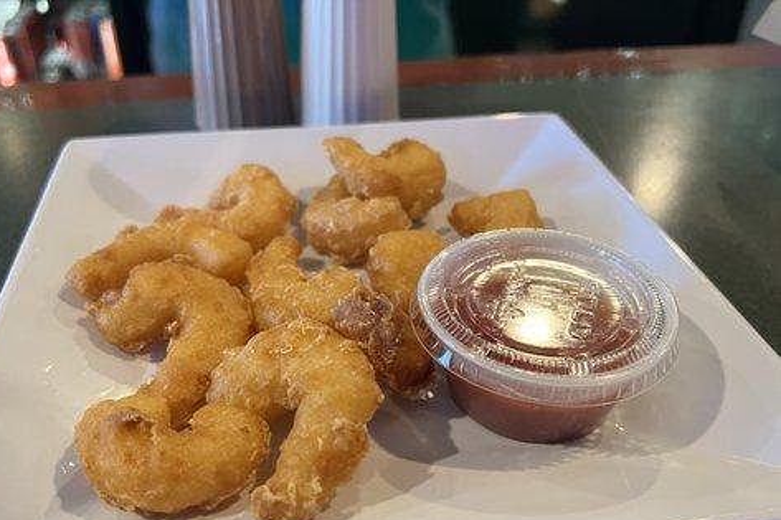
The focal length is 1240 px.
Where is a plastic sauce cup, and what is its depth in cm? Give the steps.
Pixel: (544, 329)
Edges: (411, 309), (676, 349)
Span in pixels = √((676 - 411)² + (349 - 309)²) = 268 px
Real span ≈ 6.8 cm
Distance from the camera = focal length × real span / span in pixels = 1240 × 6.8 / 268 = 31.5 cm
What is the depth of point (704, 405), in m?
0.32
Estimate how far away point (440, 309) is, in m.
0.32
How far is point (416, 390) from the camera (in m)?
0.33
